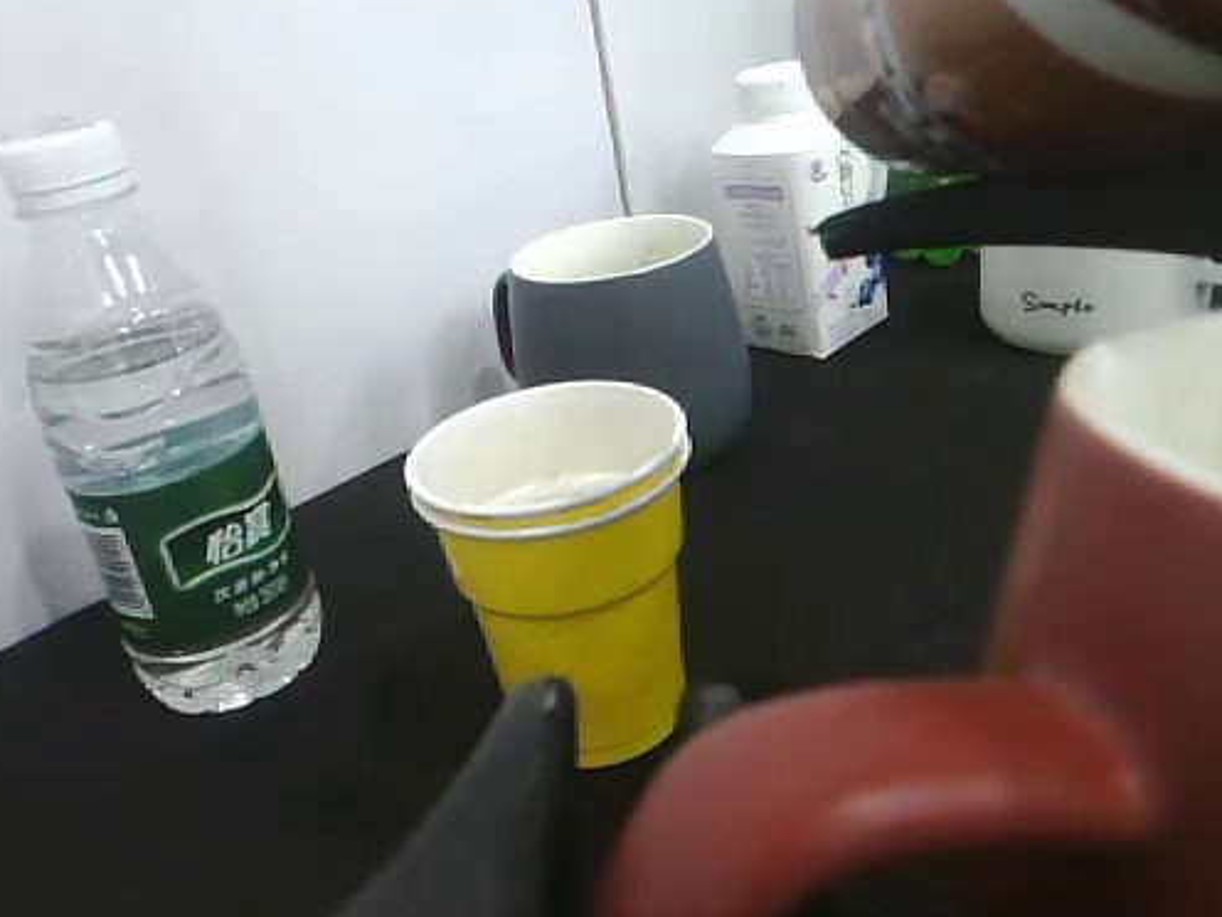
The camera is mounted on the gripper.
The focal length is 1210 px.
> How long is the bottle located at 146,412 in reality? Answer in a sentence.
Judging from the image, the bottle located at 146,412 is about 17.2 cm long.
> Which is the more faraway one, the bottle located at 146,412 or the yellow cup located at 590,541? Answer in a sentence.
Between the bottle located at 146,412 and the yellow cup located at 590,541, the one lying at greater depth is the bottle.
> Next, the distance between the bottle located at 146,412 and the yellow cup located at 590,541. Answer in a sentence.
The actual distance between the bottle located at 146,412 and the yellow cup located at 590,541 is close to 13.7 cm.
